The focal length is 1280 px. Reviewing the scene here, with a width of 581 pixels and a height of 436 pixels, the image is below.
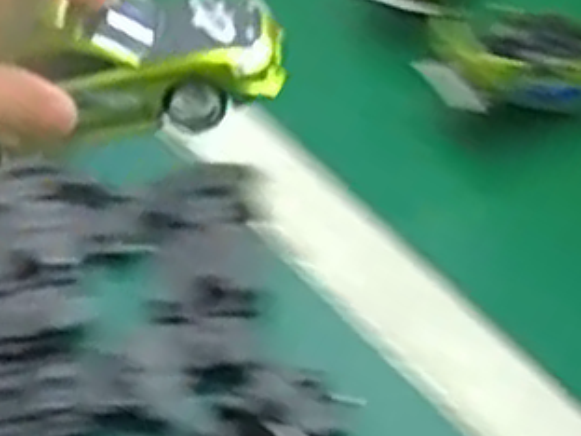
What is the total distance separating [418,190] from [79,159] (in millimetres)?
213

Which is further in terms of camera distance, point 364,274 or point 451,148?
point 451,148

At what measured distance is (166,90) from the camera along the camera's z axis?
1.341ft

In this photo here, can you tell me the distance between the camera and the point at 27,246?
523mm

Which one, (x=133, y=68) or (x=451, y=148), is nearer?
(x=133, y=68)

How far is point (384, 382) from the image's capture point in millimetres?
497

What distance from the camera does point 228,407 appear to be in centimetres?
48.0

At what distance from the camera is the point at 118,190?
567 mm

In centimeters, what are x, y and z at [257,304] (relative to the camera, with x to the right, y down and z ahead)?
(-1.3, 3.6, 52.4)

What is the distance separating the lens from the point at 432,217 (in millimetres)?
705

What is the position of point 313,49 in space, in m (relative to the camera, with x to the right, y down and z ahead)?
(0.013, -0.096, 0.728)

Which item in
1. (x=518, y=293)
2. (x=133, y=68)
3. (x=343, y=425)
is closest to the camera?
(x=133, y=68)

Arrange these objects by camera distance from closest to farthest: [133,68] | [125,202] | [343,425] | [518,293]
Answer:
[133,68]
[343,425]
[125,202]
[518,293]

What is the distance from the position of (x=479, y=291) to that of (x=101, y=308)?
253 millimetres

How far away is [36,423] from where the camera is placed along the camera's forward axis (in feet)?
1.54

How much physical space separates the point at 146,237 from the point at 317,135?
0.698 feet

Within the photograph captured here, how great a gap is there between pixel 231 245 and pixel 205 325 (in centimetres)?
5.0

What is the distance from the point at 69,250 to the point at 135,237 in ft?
0.10

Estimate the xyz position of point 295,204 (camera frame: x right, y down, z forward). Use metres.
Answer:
(0.002, -0.006, 0.583)

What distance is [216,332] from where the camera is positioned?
509mm

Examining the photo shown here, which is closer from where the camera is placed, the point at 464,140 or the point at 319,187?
the point at 319,187

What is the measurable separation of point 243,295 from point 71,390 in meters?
0.09

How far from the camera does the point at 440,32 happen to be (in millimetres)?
634
